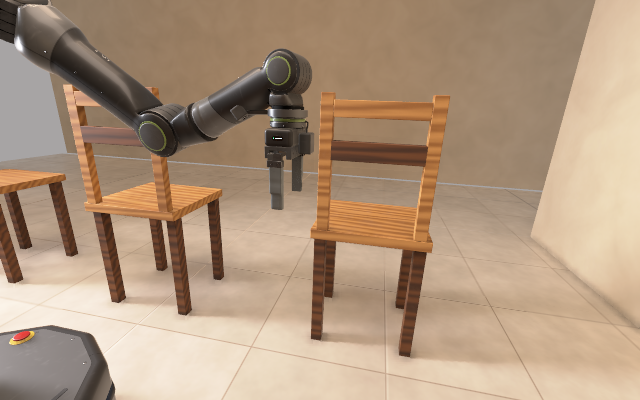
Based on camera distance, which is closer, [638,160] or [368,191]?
[638,160]

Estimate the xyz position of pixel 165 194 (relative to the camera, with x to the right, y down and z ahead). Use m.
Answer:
(-0.569, -0.020, 1.068)

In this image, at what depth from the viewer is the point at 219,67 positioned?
4.010 meters

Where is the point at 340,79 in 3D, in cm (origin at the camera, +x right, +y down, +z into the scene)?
(26.5, -155.5, 374.0)

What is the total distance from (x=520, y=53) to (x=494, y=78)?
0.343m

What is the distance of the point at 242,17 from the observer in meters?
3.764

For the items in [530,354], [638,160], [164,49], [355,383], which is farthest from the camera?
[164,49]

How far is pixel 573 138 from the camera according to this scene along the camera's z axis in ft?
6.002

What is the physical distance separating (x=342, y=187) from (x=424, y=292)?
2.057m

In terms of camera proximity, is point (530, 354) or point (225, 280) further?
point (225, 280)

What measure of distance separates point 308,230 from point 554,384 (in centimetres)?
153.3

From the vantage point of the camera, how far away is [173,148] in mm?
570

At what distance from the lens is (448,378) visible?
1.002m

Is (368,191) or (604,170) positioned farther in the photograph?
(368,191)

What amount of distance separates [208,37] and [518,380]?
4.619 meters

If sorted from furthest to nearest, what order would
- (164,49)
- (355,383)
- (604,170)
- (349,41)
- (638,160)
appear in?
(164,49)
(349,41)
(604,170)
(638,160)
(355,383)

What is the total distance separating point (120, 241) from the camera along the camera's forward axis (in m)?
1.890

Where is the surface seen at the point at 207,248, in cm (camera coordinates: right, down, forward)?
(-71.5, 30.8, 184.3)

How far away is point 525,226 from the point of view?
7.948 feet

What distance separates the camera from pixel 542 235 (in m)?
2.059

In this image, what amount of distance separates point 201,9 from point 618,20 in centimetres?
420.7

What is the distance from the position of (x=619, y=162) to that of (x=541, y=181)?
2.480 meters

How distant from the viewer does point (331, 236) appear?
0.981 m
